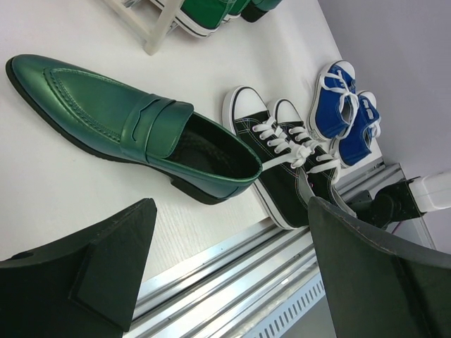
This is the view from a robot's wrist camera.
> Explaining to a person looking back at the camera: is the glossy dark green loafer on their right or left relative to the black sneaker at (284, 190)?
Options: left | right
right
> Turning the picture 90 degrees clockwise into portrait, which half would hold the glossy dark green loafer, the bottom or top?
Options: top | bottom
top
